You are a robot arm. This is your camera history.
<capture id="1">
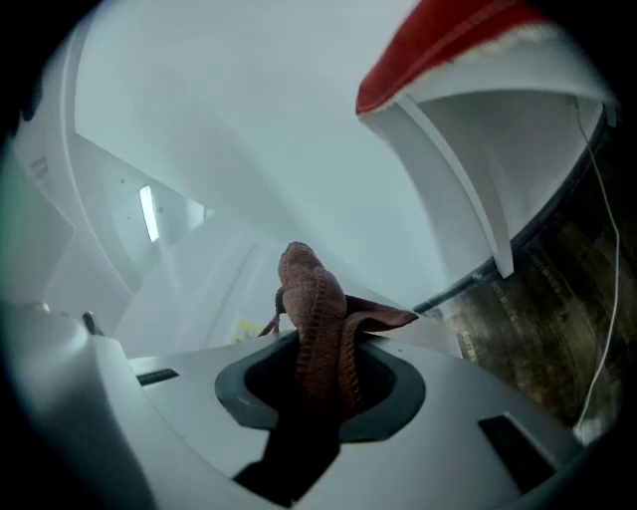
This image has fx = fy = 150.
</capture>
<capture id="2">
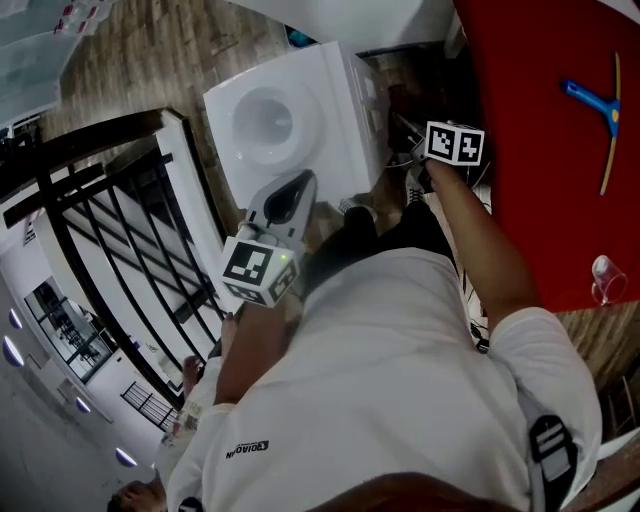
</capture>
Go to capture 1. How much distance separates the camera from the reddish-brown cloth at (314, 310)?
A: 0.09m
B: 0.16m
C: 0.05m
A
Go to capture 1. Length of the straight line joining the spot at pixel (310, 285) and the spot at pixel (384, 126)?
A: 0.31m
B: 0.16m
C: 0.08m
A
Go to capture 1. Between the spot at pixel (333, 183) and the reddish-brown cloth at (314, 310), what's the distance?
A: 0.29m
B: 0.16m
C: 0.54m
A
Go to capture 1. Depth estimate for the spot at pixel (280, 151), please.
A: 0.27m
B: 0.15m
A
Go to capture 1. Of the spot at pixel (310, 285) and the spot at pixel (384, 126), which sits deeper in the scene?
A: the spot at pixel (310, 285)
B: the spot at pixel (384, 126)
B
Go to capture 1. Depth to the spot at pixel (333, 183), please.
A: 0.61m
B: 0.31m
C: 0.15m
B
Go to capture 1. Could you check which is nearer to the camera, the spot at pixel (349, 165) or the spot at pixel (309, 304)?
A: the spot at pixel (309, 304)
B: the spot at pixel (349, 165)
A
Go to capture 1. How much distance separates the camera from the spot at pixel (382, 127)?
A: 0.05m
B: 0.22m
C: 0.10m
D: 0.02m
B
